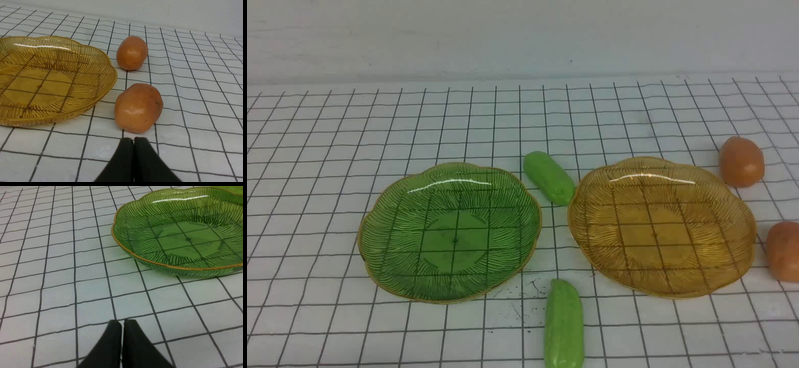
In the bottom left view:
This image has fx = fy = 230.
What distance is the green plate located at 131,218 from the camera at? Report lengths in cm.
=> ~41.6 centimetres
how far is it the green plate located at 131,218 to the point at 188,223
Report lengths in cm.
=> ~10.4 centimetres
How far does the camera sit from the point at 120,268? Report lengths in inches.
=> ~13.6 inches
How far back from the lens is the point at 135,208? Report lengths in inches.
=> ~16.7 inches
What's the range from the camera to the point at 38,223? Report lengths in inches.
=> ~18.9 inches
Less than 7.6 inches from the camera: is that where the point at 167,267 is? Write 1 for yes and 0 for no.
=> 0
